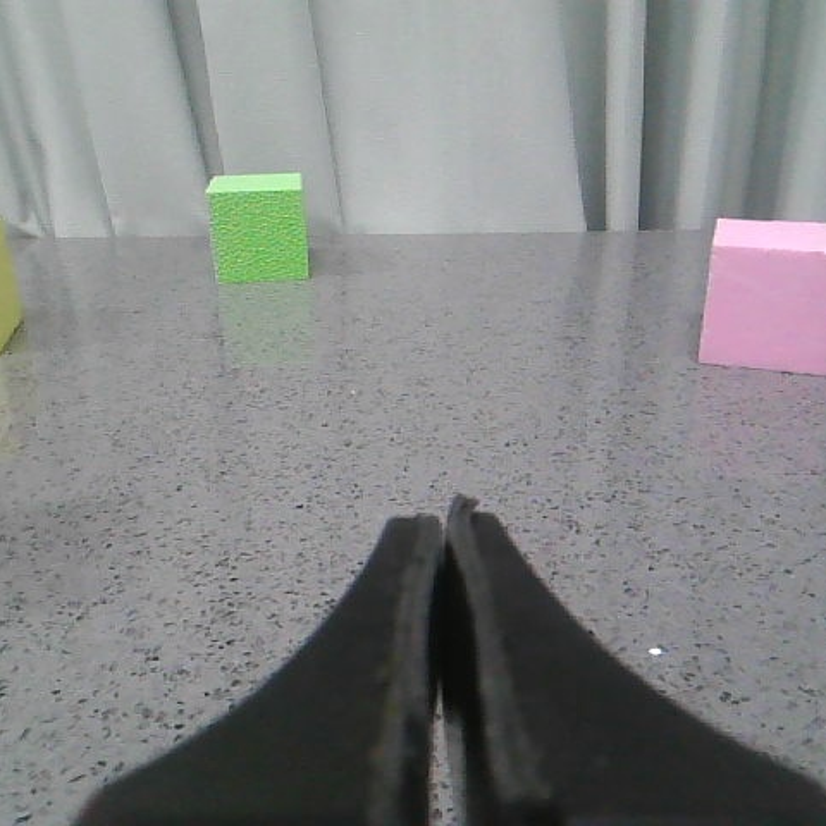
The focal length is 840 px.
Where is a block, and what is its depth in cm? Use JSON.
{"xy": [780, 283], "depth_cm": 39.0}
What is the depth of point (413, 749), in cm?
6.8
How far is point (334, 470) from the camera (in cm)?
32.4
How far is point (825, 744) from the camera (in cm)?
19.9
